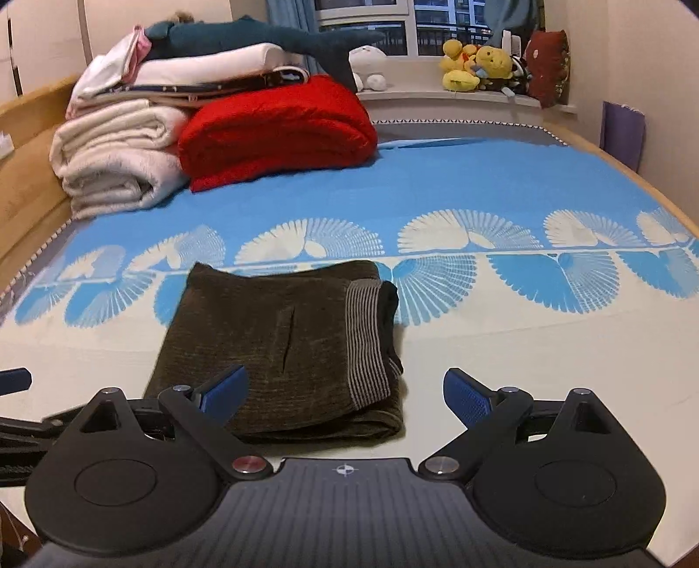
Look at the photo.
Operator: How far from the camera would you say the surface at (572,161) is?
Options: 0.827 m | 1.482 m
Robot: 0.827 m
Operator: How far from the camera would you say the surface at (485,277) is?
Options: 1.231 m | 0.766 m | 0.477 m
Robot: 0.477 m
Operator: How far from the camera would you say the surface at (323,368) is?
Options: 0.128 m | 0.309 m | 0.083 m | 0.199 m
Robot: 0.309 m
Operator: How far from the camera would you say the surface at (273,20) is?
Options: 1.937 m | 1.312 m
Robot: 1.312 m
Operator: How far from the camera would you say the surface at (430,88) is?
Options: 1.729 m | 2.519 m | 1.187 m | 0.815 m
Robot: 1.187 m
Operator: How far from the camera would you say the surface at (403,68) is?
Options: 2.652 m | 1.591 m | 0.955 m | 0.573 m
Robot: 1.591 m
